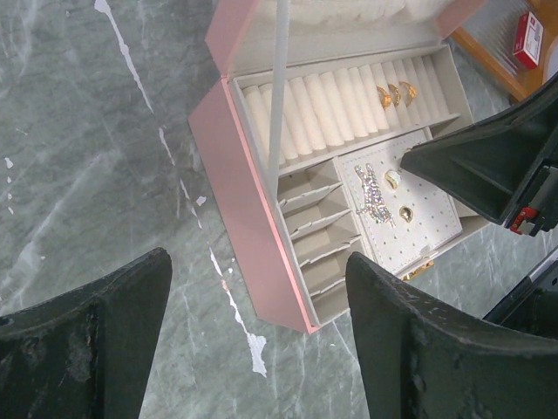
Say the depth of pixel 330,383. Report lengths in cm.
33.6 centimeters.
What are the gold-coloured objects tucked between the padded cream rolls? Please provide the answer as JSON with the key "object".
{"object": "rings"}
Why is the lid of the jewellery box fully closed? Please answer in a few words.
It is not closed; it is open.
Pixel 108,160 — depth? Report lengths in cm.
26.6 centimeters.
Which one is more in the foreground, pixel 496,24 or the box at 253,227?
The box at 253,227.
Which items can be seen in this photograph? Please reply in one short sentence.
An open jewellery box holding rings and other jewellery, a small red and white packet, a wooden object and black gripper parts are visible on a grey surface.
